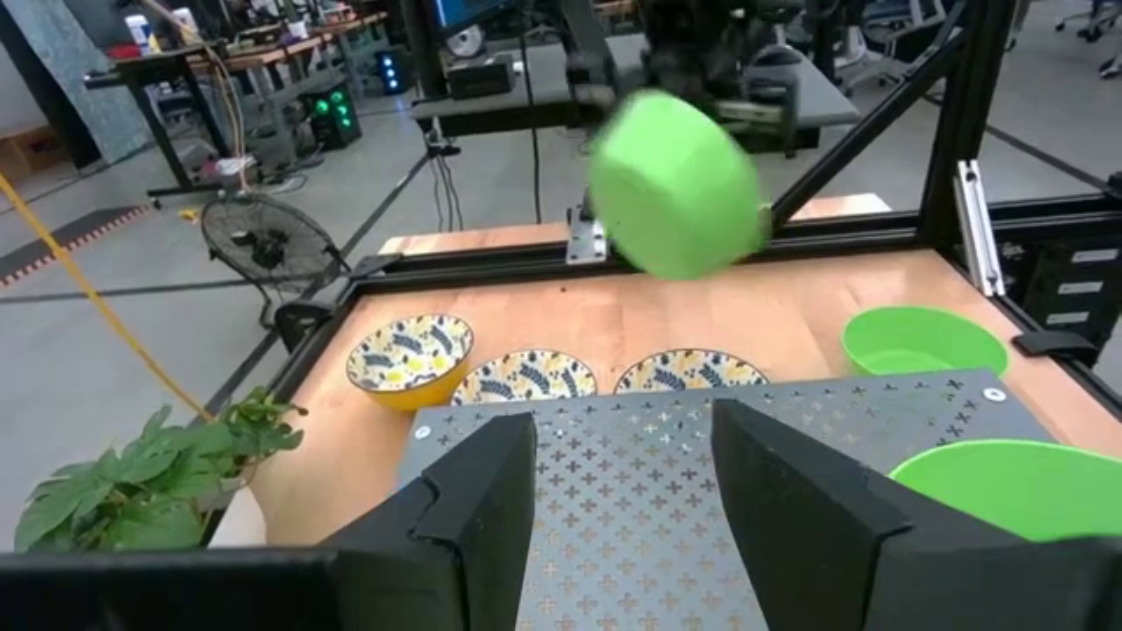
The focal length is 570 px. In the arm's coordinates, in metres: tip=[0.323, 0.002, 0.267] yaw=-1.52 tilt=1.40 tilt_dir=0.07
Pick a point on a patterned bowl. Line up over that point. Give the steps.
Patterned bowl: at (532, 375)
Where the gripper would land: below the picture
Gap right in the picture ≈ -0.072 m
Gap up in the picture ≈ 0.351 m
Picture right, in the arm's axes = (cos(yaw), sin(yaw)) = (cos(-1.52), sin(-1.52)) = (0.051, -0.999)
Picture up, in the arm's axes = (-sin(yaw), cos(yaw)) = (0.999, 0.051)
Move = gap right × picture right + gap up × picture up = -0.072 × (0.051, -0.999) + 0.351 × (0.999, 0.051) = (0.347, 0.090) m
Goal = tip + move = (0.323, 0.002) + (0.347, 0.090) = (0.670, 0.092) m
Distance to move = √(0.347² + 0.090²) = 0.358 m
Lined up to begin with (within 0.02 m)? 0.358 ≥ 0.02, so no
